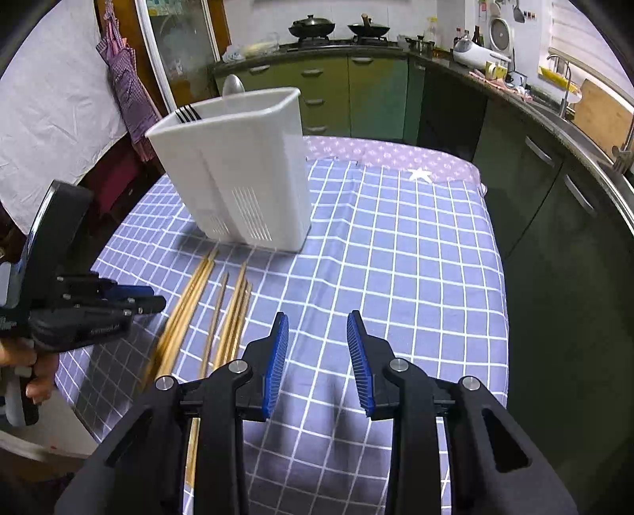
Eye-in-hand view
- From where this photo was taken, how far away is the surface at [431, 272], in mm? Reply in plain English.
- The camera sees the surface at [431, 272] at a depth of 234 mm.
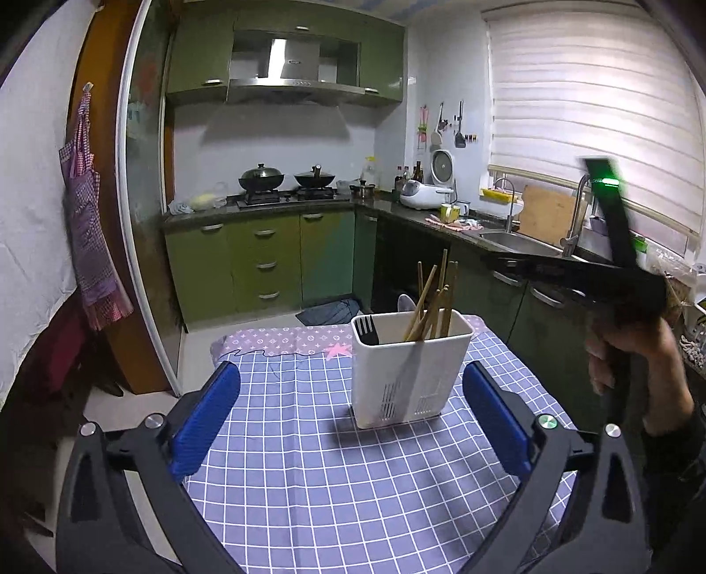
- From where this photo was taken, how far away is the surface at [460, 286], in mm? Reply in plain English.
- The camera sees the surface at [460, 286] at a depth of 1123 mm.
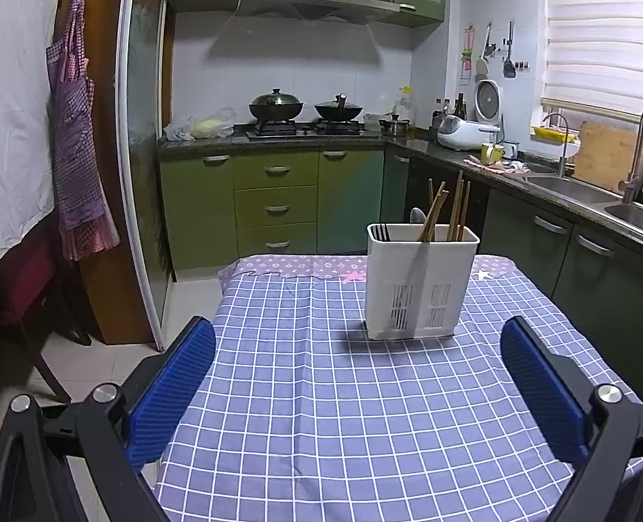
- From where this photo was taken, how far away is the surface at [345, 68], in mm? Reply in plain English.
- The camera sees the surface at [345, 68] at a depth of 2188 mm.
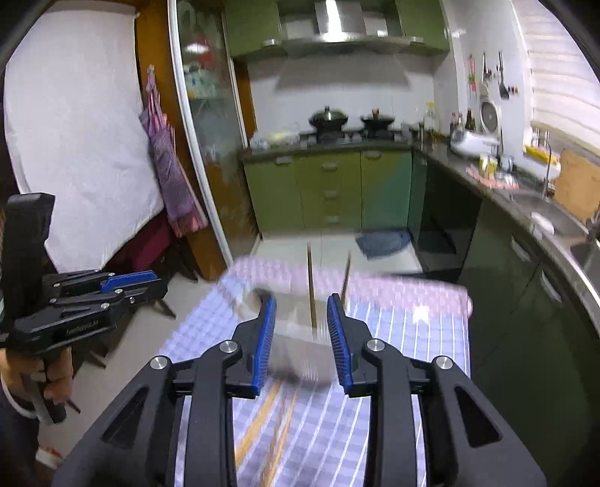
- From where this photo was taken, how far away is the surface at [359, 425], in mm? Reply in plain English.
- The camera sees the surface at [359, 425] at a depth of 257 mm.
